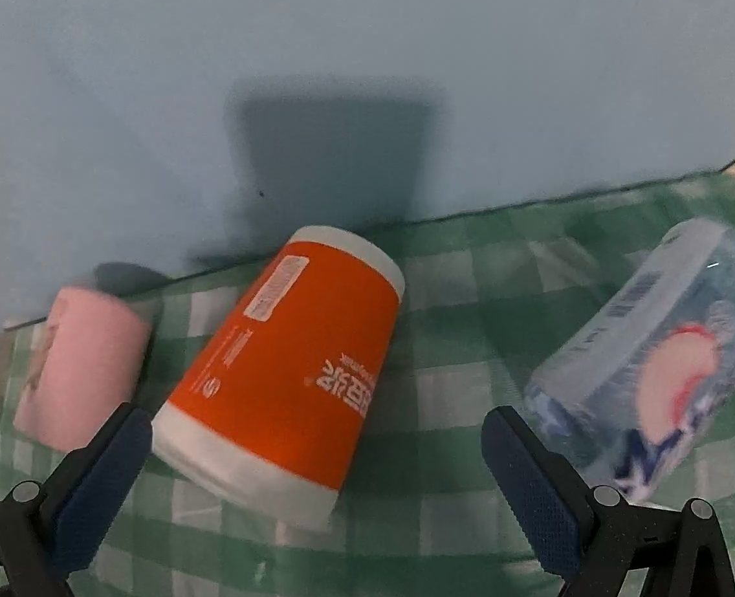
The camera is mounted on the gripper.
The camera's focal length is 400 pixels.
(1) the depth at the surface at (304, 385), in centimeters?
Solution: approx. 13.3 centimeters
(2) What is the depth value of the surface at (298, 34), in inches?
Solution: approx. 4.6 inches
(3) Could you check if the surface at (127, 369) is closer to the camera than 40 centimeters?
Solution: yes
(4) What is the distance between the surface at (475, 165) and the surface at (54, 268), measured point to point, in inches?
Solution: approx. 11.4 inches
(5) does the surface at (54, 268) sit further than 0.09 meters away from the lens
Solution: yes
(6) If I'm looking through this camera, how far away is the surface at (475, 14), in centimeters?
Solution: approx. 11.1 centimeters
